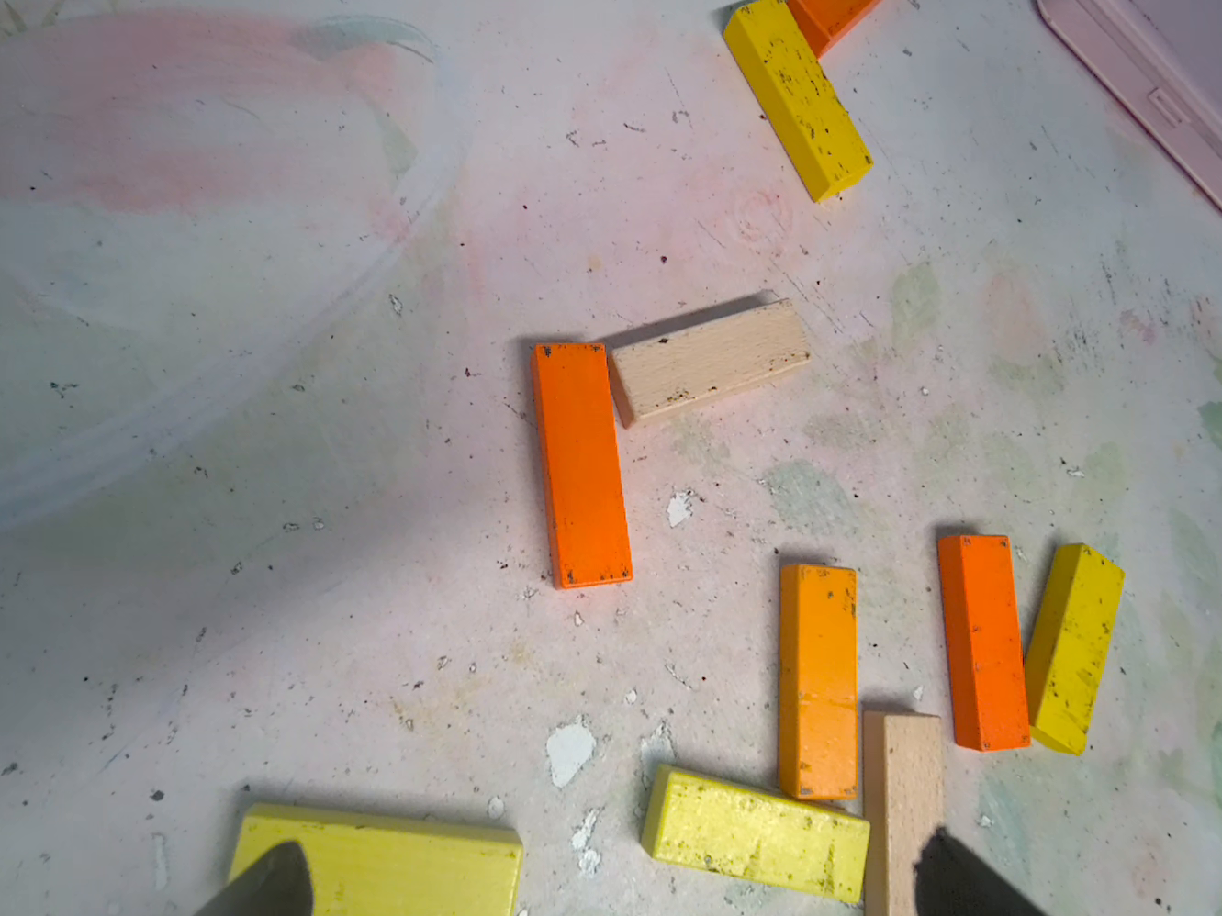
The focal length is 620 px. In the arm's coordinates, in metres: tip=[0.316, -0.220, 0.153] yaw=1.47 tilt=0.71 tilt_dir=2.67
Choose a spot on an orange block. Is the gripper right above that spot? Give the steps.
Orange block: pixel (573, 401)
Spot straight below the gripper: (503, 712)
Gap right in the image ≈ 0.022 m
Gap up in the image ≈ 0.108 m
Image right, in the arm's axes = (cos(yaw), sin(yaw)) = (cos(1.47), sin(1.47)) = (0.101, 0.995)
Image up, in the arm's axes = (-sin(yaw), cos(yaw)) = (-0.995, 0.101)
Move = gap right * image right + gap up * image up = 0.022 * (0.101, 0.995) + 0.108 * (-0.995, 0.101) = (-0.105, 0.033) m
Target = tip + move = (0.316, -0.220) + (-0.105, 0.033) = (0.211, -0.187) m
Distance to move = sqrt((-0.105)^2 + 0.033^2) = 0.110 m
Lined up (within 0.02 m)? 0.110 >= 0.02, so no
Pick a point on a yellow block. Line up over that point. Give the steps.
Yellow block: pixel (781, 68)
Spot straight below the gripper: (503, 712)
Gap right in the image ≈ 0.118 m
Gap up in the image ≈ 0.264 m
Image right, in the arm's axes = (cos(yaw), sin(yaw)) = (cos(1.47), sin(1.47)) = (0.101, 0.995)
Image up, in the arm's axes = (-sin(yaw), cos(yaw)) = (-0.995, 0.101)
Move = gap right * image right + gap up * image up = 0.118 * (0.101, 0.995) + 0.264 * (-0.995, 0.101) = (-0.251, 0.144) m
Target = tip + move = (0.316, -0.220) + (-0.251, 0.144) = (0.065, -0.076) m
Distance to move = sqrt((-0.251)^2 + 0.144^2) = 0.289 m
Lined up before moving (within 0.02 m)? 0.289 >= 0.02, so no
